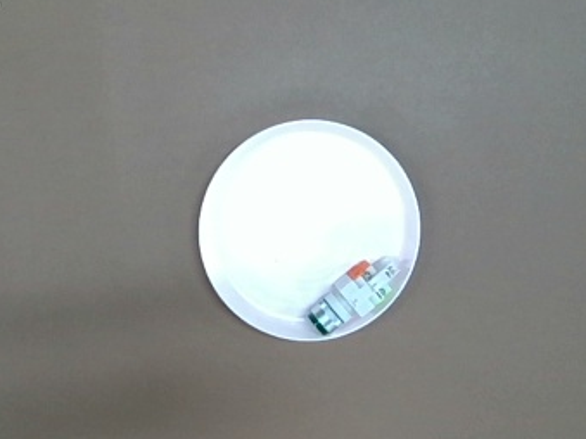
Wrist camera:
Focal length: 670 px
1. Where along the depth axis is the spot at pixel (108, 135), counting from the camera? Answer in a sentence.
From where the picture was taken, the spot at pixel (108, 135) is about 56.1 centimetres away.
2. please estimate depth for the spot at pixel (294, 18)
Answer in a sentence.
The spot at pixel (294, 18) has a depth from the camera of 56.9 centimetres.
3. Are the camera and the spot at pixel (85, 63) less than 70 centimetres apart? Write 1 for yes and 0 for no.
1
